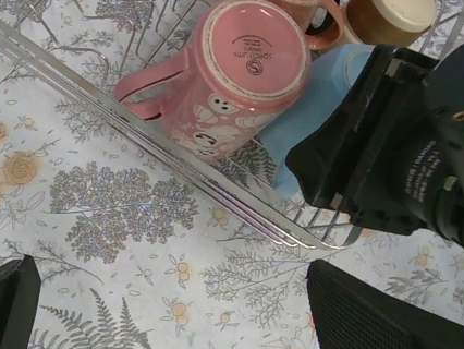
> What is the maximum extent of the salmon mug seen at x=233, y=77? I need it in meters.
0.130
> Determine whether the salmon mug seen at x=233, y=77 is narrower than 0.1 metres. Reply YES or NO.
YES.
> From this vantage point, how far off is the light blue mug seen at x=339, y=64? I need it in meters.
0.336
